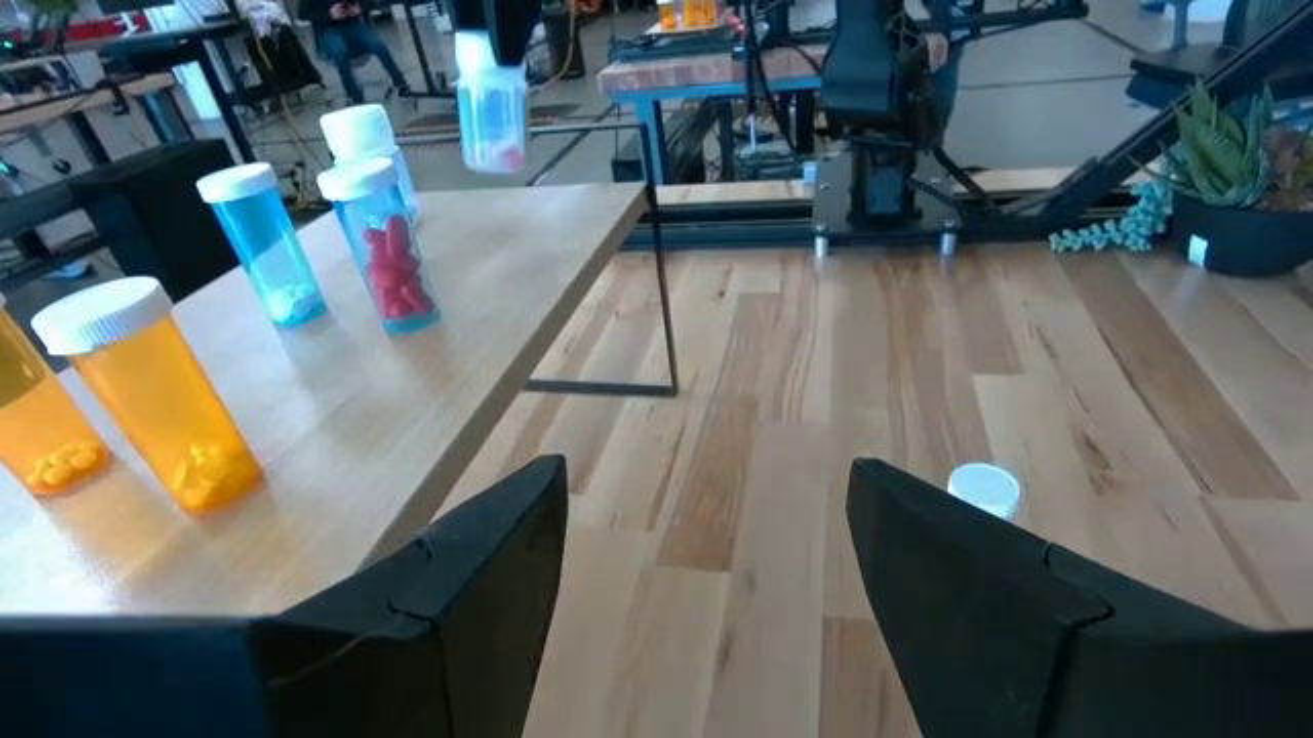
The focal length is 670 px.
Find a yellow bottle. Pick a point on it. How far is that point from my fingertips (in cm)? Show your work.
Where the fingertips would meet: pixel (722, 490), depth ≈ 11.0 cm
Yellow bottle: pixel (107, 326), depth ≈ 15.5 cm
Ahead = object depth - fingertip depth = 15.5 - 11.0 = 4.5 cm
Right of the fingertips ≈ -14.1 cm
Down from the fingertips ≈ -3.0 cm
Total distance = √(ahead² + right² + down²) = √(4.5² + (-14.1)² + (-3.0)²) = 15.1 cm
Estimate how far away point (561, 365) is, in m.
0.503
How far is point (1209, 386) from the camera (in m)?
0.389
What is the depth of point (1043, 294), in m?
0.500
